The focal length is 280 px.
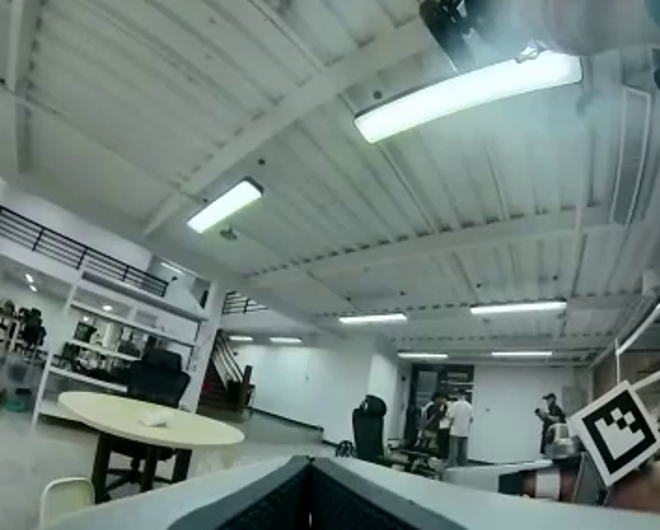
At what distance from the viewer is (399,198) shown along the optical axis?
104.80 inches

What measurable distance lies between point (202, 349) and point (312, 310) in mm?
2700

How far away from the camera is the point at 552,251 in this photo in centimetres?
274.6

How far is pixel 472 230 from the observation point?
2747mm

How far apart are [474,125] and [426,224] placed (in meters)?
1.22

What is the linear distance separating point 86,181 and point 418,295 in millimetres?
5004

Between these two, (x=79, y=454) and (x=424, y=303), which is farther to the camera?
(x=424, y=303)

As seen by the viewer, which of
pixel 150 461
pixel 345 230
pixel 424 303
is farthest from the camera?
pixel 424 303

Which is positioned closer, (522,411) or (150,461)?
(150,461)

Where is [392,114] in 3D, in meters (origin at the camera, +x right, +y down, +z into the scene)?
(0.349, -0.838, 1.522)

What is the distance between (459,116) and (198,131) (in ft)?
6.62

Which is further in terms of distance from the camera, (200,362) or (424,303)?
(424,303)

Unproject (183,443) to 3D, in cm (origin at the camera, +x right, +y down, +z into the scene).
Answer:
(-56.7, 67.6, 85.9)

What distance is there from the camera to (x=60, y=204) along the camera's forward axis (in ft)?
9.47

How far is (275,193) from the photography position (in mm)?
2876

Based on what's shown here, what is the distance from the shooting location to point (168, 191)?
2.99 metres

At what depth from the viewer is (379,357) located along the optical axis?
552.9cm

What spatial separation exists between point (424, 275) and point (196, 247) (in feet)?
11.21

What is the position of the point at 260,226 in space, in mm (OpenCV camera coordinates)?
(-860, -491, 3475)

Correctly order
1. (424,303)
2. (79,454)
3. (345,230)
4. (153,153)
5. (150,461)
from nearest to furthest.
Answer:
1. (150,461)
2. (79,454)
3. (153,153)
4. (345,230)
5. (424,303)

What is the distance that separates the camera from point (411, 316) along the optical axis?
195.17 inches

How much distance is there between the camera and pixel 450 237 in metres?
2.86

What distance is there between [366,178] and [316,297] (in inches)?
124.24
